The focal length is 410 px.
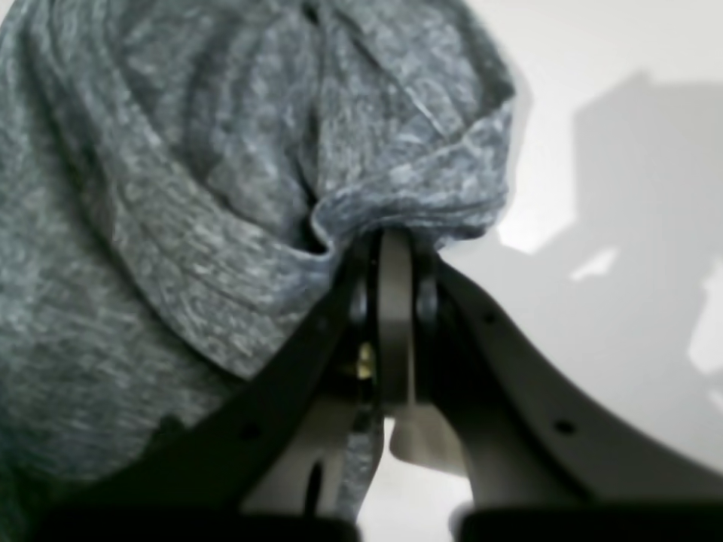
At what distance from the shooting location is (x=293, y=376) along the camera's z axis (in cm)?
7.0

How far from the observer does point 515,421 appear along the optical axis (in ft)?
0.191

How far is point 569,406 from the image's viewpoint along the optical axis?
0.058 metres

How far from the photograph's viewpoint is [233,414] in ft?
0.208

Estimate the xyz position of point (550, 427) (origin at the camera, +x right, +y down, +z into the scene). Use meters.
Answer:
(0.026, 0.021, 0.054)

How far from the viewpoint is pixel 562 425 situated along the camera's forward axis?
0.056 meters

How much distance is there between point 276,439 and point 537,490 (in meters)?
0.036

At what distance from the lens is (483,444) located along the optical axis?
0.236 feet

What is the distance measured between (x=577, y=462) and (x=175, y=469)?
0.163 ft

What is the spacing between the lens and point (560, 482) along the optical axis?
0.048 metres

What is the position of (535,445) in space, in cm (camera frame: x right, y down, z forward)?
(2.3, 2.3, 5.3)

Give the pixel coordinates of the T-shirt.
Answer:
(146, 196)

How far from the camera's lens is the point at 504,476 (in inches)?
2.53
